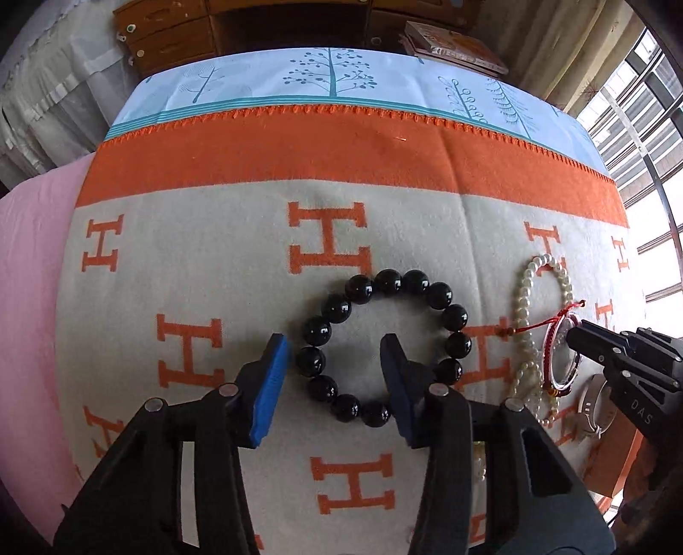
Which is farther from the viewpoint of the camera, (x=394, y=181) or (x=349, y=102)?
(x=349, y=102)

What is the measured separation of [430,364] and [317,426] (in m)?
0.071

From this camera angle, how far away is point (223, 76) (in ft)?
0.631

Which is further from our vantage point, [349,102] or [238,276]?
[349,102]

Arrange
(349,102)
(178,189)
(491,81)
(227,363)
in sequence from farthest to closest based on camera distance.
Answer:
(491,81)
(349,102)
(178,189)
(227,363)

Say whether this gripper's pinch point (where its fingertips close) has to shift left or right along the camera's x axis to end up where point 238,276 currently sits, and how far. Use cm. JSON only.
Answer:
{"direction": "left", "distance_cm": 5.4}

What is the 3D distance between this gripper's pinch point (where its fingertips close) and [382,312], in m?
0.030

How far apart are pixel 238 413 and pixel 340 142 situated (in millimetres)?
171

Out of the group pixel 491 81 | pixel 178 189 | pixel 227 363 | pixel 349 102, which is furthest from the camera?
pixel 491 81

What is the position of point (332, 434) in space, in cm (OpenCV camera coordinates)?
(-0.1, 9.0, 12.1)

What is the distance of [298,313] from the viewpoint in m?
0.137

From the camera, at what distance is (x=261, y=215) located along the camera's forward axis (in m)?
0.151

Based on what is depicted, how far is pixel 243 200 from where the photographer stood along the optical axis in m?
0.153

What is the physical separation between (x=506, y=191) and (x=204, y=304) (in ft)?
0.748

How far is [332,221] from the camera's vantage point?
0.152 meters

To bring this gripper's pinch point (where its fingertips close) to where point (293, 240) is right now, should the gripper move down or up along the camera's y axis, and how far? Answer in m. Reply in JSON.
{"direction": "up", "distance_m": 0.050}

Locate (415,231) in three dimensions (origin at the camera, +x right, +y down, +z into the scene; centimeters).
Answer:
(4.9, -2.2, 15.4)

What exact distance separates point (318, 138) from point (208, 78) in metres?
0.156

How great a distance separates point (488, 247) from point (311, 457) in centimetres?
17.0

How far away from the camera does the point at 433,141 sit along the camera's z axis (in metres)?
0.176

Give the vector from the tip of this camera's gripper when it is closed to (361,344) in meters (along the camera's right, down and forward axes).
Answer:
(0.015, 0.006, 0.004)

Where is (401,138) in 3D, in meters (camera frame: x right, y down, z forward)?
(0.050, -0.097, 0.174)

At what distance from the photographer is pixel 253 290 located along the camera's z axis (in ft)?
0.457

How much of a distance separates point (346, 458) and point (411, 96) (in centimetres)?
27.8

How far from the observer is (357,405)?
118mm

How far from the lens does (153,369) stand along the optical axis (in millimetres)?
122

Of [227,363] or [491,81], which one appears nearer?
[227,363]
